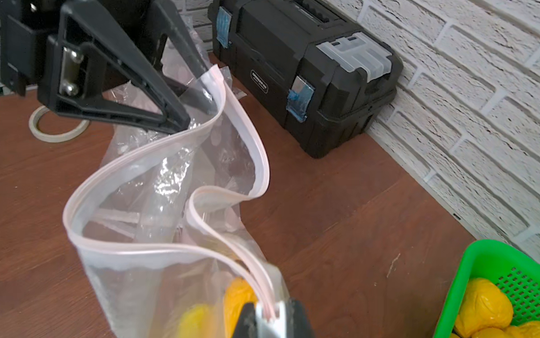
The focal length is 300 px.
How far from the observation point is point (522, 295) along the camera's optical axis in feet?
1.45

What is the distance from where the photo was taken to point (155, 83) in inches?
6.60

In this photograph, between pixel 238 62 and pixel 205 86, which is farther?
pixel 238 62

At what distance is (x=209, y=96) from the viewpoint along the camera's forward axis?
0.19 meters

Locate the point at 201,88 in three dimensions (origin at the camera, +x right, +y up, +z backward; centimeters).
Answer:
(-4.5, 4.9, -19.4)

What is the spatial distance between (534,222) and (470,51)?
293 millimetres

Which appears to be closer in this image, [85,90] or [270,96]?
[85,90]

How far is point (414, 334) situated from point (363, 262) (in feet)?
0.36

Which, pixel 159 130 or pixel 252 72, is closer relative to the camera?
pixel 159 130

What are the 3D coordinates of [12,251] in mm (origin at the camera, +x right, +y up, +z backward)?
(-335, -99, -405)

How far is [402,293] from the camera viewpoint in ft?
1.52

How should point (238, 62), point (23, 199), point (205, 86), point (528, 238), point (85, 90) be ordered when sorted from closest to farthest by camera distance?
point (85, 90), point (205, 86), point (23, 199), point (528, 238), point (238, 62)

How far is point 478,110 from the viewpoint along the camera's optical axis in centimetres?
51.7

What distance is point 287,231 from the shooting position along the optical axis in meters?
0.49

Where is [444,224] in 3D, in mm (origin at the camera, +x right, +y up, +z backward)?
(324, -93, -557)

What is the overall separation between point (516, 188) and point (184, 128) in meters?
0.58

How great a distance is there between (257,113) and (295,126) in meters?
0.09

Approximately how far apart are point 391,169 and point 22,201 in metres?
0.63

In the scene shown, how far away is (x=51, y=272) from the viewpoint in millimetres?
398

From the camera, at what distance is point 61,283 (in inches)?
15.48

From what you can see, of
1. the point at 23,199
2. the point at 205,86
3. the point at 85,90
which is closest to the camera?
the point at 85,90

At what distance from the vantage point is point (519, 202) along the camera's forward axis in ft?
1.69

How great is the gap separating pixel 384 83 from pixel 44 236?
1.895 feet
